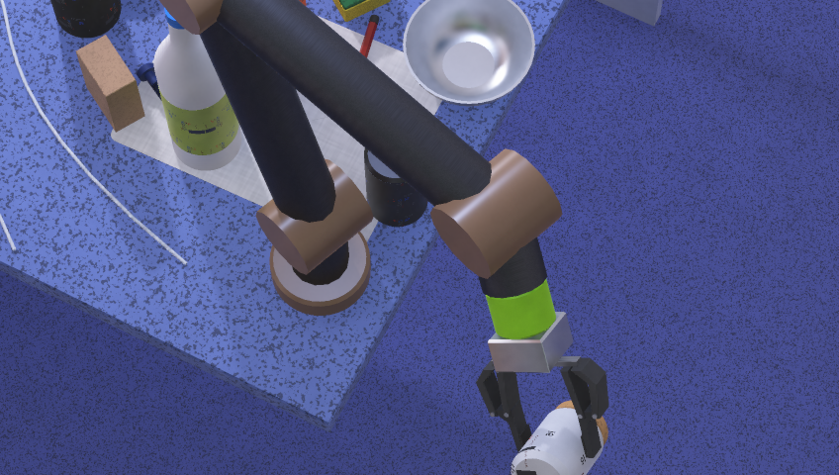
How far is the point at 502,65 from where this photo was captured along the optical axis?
8.702 ft

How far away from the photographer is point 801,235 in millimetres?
3237

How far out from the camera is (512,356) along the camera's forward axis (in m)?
2.206

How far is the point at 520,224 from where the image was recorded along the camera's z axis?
7.021 feet

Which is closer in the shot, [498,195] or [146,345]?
[498,195]

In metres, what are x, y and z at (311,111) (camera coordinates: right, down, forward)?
(-0.119, -0.138, 2.638)

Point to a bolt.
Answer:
(148, 76)

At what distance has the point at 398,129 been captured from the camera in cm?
213.2

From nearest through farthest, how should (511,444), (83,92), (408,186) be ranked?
(408,186) → (83,92) → (511,444)

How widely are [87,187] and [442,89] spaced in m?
0.401

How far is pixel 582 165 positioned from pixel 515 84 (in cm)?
70.2

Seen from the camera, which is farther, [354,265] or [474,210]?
[354,265]

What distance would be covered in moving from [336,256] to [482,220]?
371 mm

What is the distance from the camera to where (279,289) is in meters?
2.528

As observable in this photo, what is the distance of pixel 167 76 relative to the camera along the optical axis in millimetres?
2434

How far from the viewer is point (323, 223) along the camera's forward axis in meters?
2.392

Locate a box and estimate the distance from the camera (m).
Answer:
[111,83], 2.554 m

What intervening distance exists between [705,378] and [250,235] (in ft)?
2.702

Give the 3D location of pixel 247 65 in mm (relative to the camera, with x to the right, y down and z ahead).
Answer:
(-157, -157, 2204)
